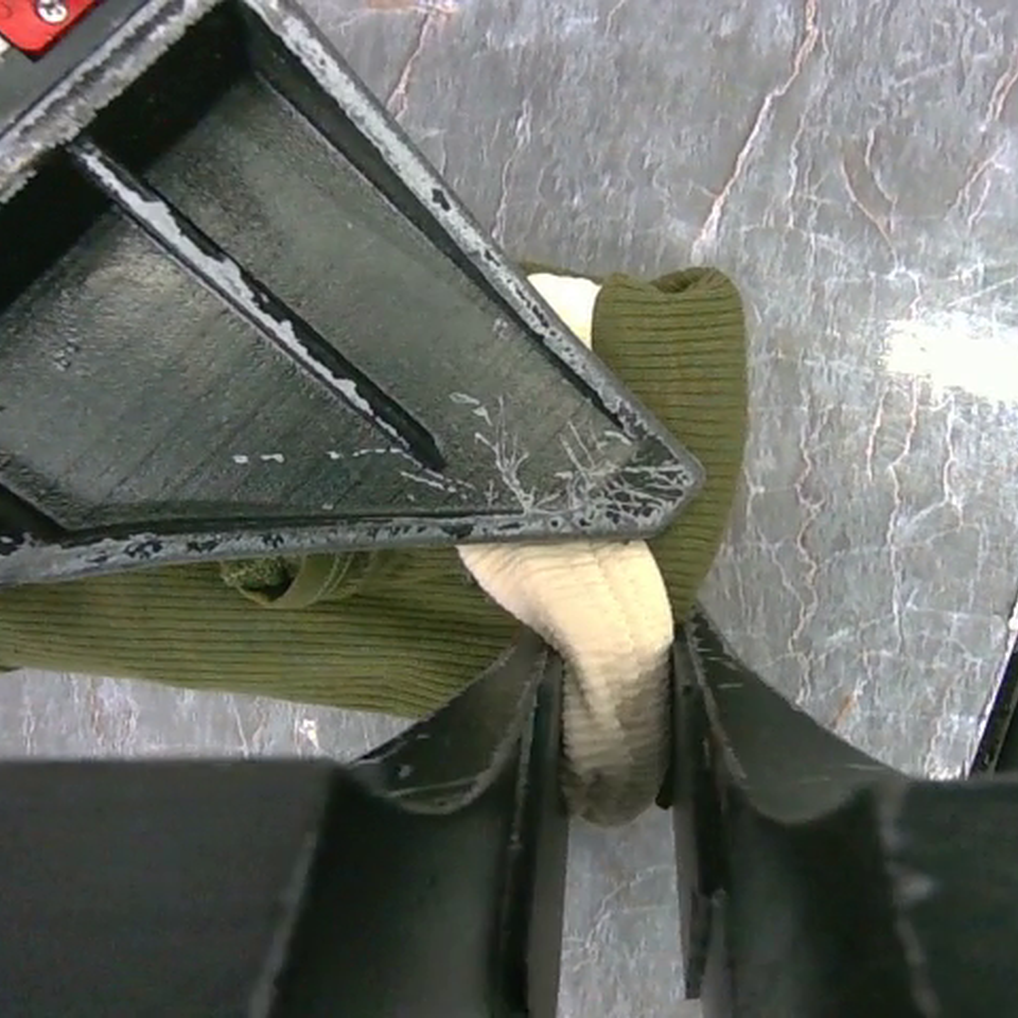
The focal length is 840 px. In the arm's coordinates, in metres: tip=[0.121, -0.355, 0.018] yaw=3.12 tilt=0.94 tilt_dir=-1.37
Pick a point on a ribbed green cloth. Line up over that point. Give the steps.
Ribbed green cloth: at (389, 630)
Where the gripper would land: (634, 613)
Gap right in the image: about -0.047 m
Gap up in the image: about -0.004 m
Image right, in the arm's axes = (cos(yaw), sin(yaw)) = (cos(3.12), sin(3.12)) = (-1.000, 0.022)
Image up, in the arm's axes = (-sin(yaw), cos(yaw)) = (-0.022, -1.000)
Move = gap right * image right + gap up * image up = -0.047 * (-1.000, 0.022) + (-0.004) * (-0.022, -1.000) = (0.047, 0.003) m
New position = tip + move = (0.121, -0.355) + (0.047, 0.003) = (0.168, -0.352) m
Length of the move = sqrt(0.047^2 + 0.003^2) = 0.047 m
Lined up before the move (within 0.02 m)? 0.047 >= 0.02, so no
